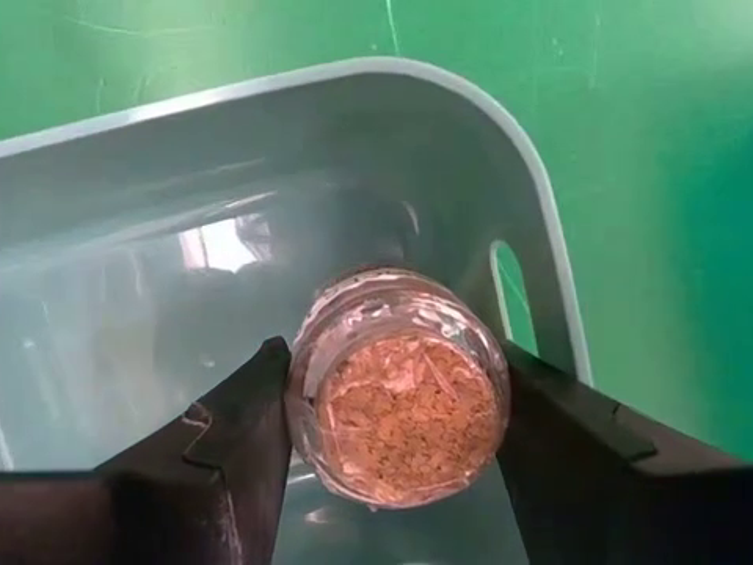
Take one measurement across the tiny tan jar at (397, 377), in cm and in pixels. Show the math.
Real span: about 4.6 cm
Opposite edges: (397, 269), (397, 507)
Span in pixels = 507 - 269 = 238 px
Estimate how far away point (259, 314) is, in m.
0.14
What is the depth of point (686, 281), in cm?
15.1
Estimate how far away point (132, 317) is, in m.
0.14
